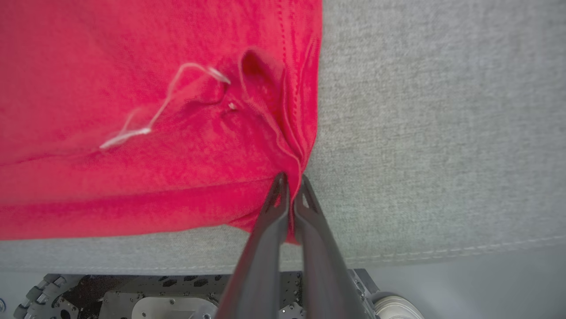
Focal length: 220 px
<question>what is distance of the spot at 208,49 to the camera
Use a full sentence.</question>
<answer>From the viewpoint of this photo, the spot at 208,49 is 8.9 cm away.</answer>
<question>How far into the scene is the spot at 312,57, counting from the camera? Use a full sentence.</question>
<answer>The range from the camera to the spot at 312,57 is 8.5 cm.</answer>
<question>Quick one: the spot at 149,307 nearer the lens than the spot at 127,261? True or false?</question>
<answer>false</answer>
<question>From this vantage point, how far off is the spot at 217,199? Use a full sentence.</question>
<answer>In camera coordinates, the spot at 217,199 has a depth of 10.5 cm.</answer>
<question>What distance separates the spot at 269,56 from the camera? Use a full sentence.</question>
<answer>From the look of it, the spot at 269,56 is 8.5 cm from the camera.</answer>
